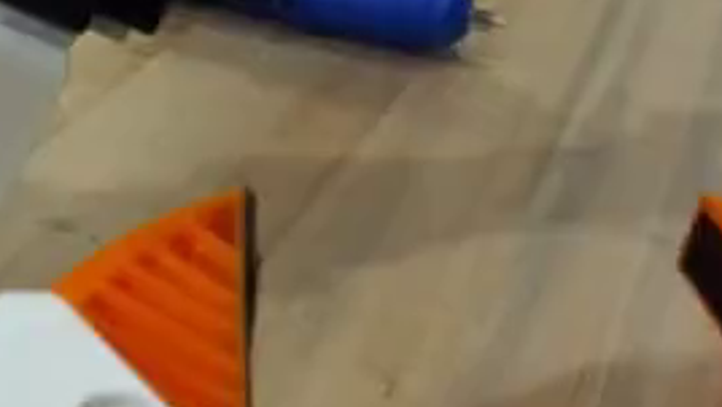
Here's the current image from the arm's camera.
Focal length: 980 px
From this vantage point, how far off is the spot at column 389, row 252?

Around 44.3 cm

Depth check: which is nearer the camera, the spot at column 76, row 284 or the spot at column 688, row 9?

The spot at column 76, row 284

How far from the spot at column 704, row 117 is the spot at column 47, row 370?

Around 47.9 cm

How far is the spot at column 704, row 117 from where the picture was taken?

Around 56.0 cm

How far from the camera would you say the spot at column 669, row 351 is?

Around 41.4 cm

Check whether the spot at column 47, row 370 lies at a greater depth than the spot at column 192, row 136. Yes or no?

No

